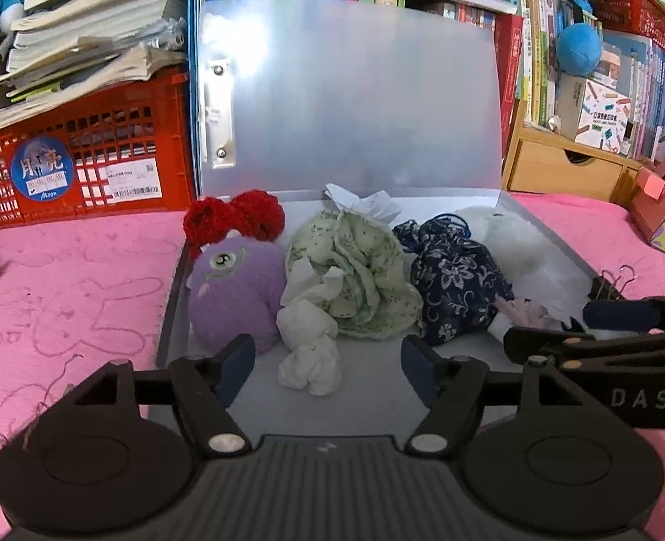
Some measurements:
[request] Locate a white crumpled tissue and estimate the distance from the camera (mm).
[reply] <309, 345>, 170 mm
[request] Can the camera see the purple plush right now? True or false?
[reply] True
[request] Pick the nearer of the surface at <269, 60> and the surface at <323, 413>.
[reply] The surface at <323, 413>
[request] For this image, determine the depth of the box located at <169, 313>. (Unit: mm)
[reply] Approx. 166 mm
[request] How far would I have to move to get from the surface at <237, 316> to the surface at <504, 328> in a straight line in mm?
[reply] Approx. 153 mm
